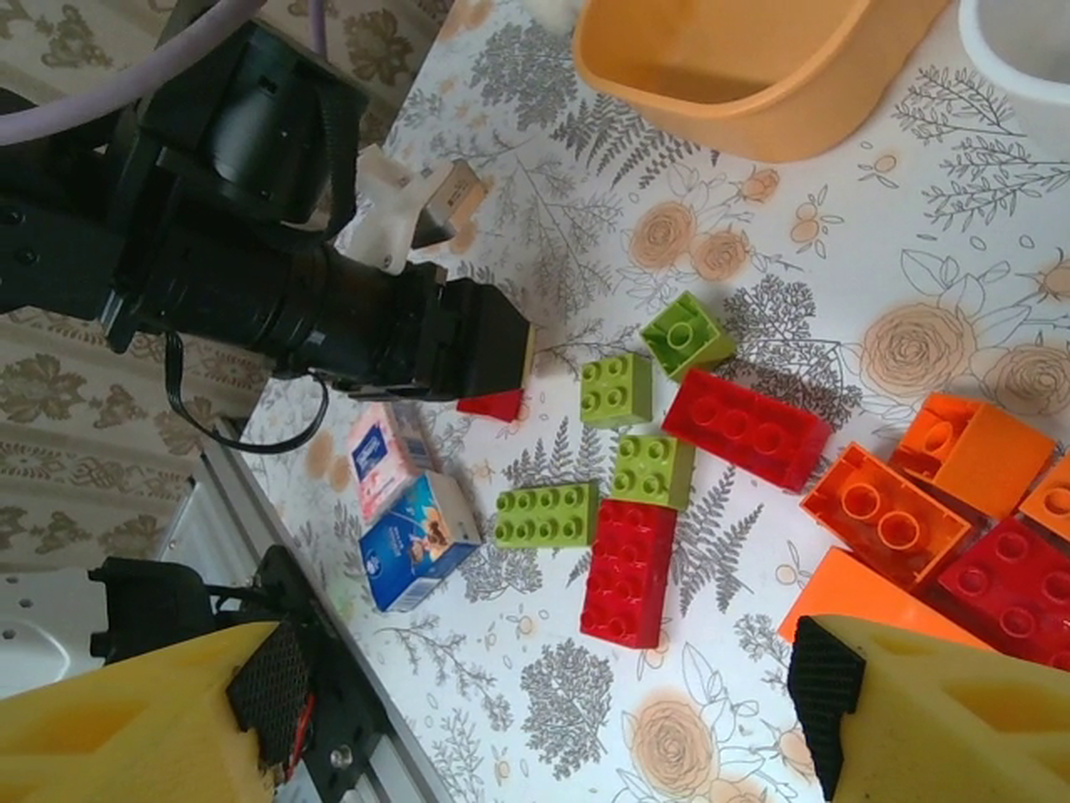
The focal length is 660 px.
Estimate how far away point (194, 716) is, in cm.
6.5
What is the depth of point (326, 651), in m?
0.437
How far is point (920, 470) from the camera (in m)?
0.227
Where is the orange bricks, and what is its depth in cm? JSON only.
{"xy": [886, 511], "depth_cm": 23.2}
